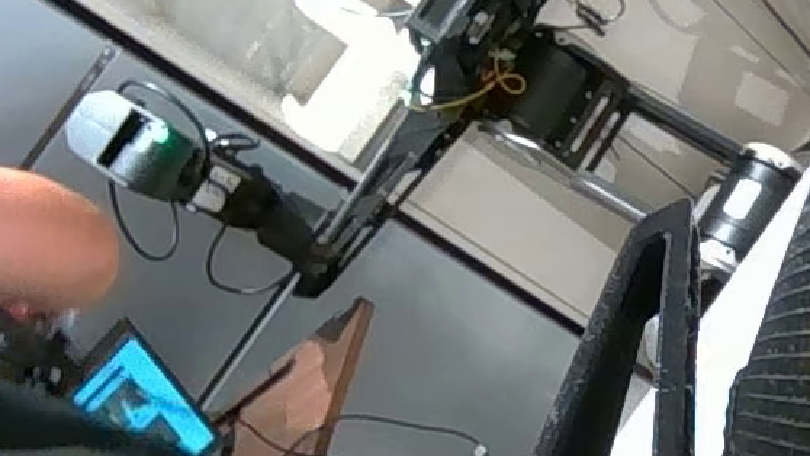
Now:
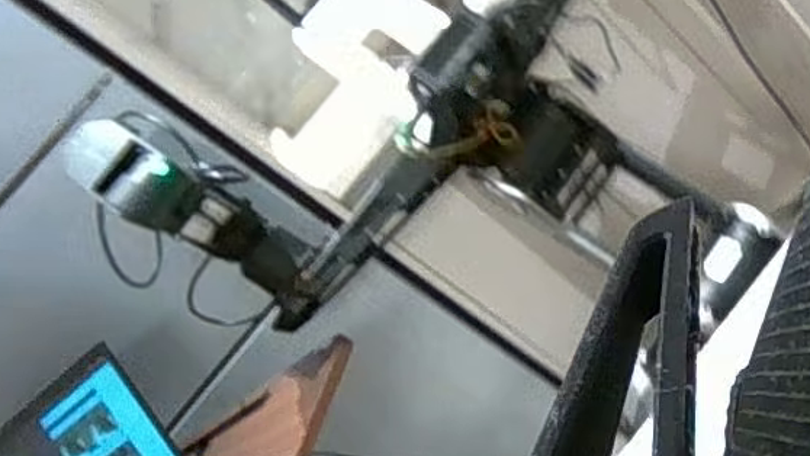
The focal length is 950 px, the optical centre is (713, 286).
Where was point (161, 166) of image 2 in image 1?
[163, 133]
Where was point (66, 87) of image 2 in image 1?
[70, 65]
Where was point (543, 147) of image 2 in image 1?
[553, 95]
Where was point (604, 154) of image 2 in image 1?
[616, 100]
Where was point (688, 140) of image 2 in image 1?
[701, 79]
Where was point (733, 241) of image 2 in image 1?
[751, 181]
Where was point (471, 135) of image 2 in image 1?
[479, 88]
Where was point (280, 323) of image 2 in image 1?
[302, 289]
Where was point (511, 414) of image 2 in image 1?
[539, 369]
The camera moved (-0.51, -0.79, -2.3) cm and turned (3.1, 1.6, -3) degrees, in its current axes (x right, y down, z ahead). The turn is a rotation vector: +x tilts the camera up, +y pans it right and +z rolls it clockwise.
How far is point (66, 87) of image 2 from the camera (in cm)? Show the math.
Same point in image 1: (70, 65)
Lens distortion: too large to triangulate
Depth ≈ 131.2 cm
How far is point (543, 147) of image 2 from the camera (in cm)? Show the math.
Same point in image 1: (553, 95)
Lens distortion: small
Corrected for the turn = (553, 95) rotated by (-3.1, -1.6, 3) degrees = (536, 138)
Parallax in y = 138 − 147 = -9 px, too small to triangulate
Depth ≈ 131.3 cm
